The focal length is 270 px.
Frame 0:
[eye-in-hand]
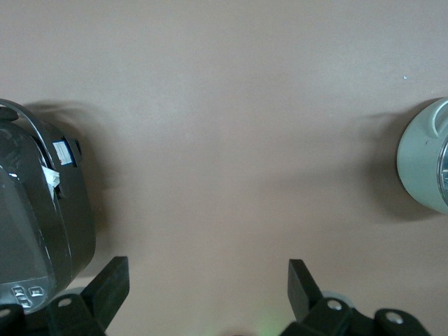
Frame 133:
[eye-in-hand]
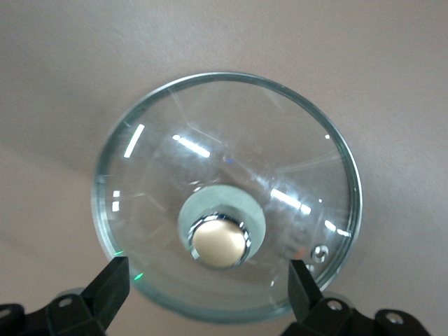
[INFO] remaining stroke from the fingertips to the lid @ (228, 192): 3.8 cm.
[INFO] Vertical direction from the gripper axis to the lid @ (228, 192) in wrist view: Up.
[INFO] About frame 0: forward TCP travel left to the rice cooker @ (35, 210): 27.2 cm.
